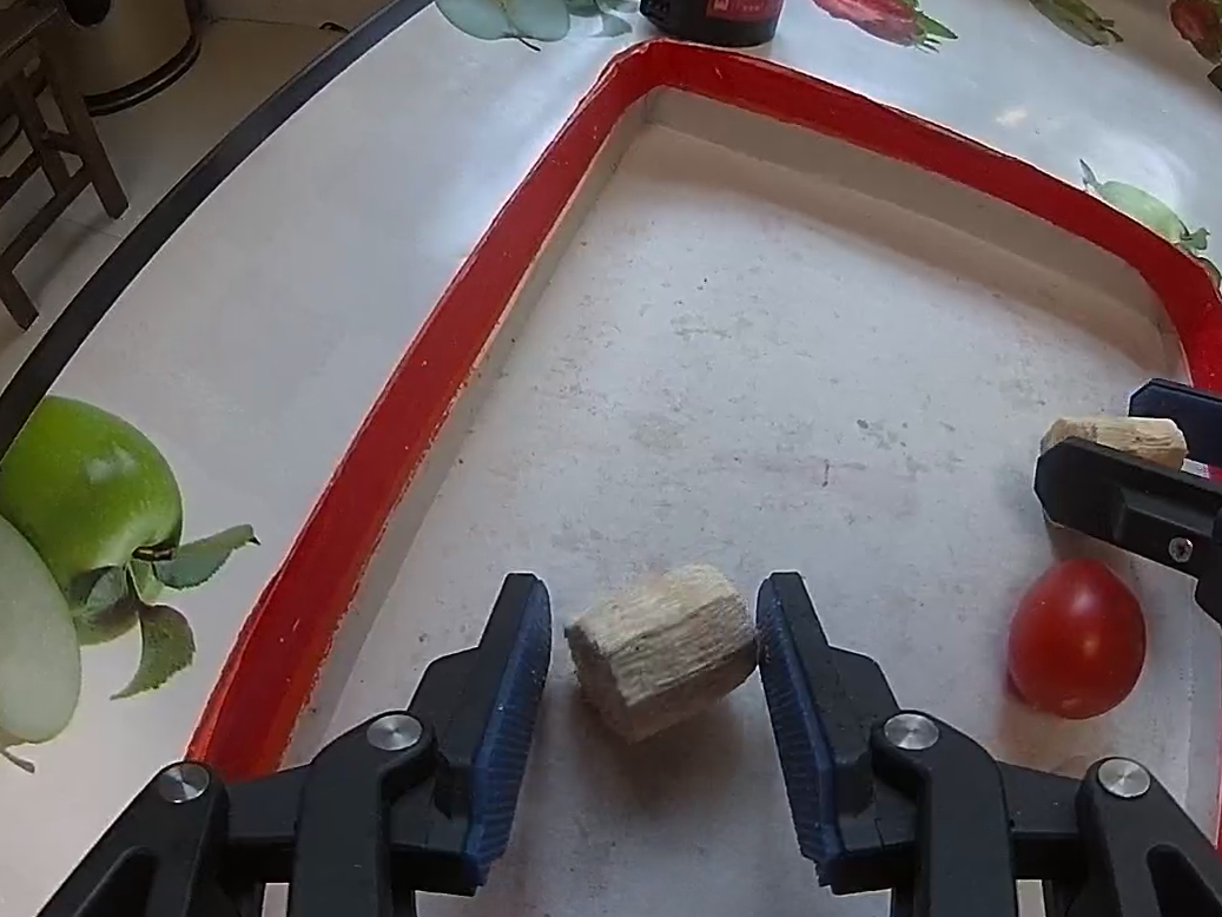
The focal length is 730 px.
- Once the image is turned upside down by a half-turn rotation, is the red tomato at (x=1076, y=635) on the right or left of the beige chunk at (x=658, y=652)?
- Left.
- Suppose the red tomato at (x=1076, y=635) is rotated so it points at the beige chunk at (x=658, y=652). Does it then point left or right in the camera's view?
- Left.
